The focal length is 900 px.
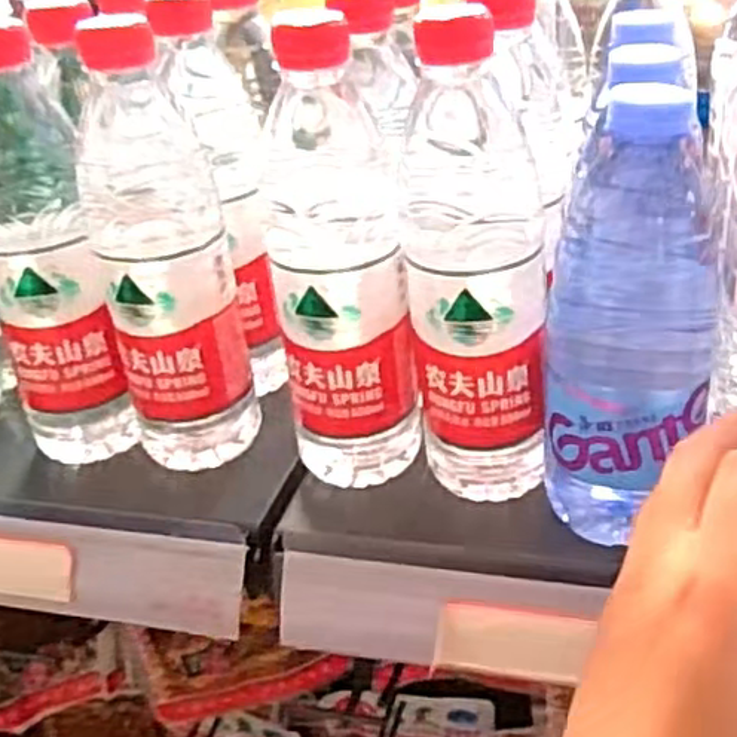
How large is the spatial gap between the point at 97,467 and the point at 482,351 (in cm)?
23.2

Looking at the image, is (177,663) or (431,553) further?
(177,663)

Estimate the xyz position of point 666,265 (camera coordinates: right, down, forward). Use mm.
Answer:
(118, -41, 345)

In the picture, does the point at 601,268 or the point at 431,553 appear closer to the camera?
the point at 601,268

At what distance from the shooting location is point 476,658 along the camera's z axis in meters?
0.40

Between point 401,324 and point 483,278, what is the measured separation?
0.06 meters

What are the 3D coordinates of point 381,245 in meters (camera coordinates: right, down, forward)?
(0.006, -0.054, 0.393)

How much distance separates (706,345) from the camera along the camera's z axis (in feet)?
1.16

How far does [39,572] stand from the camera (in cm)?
46.2

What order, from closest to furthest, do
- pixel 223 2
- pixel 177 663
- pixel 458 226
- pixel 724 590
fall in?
pixel 724 590
pixel 458 226
pixel 223 2
pixel 177 663

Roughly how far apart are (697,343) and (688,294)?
2.1cm

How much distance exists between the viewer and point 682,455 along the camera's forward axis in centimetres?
31.5

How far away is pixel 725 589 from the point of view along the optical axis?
0.27 metres

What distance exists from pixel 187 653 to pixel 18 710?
16.9 cm

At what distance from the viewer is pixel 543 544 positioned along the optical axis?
442mm

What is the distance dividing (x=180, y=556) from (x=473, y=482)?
0.15m

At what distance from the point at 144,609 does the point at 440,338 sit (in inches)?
7.95

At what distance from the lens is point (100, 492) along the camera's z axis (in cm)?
49.5

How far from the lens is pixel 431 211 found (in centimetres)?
37.2

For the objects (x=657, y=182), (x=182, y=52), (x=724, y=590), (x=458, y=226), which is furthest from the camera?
(x=182, y=52)

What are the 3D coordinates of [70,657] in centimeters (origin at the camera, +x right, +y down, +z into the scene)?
(-25.3, 24.6, 82.0)

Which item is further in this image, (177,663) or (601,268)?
(177,663)

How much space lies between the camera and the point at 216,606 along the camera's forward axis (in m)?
0.44
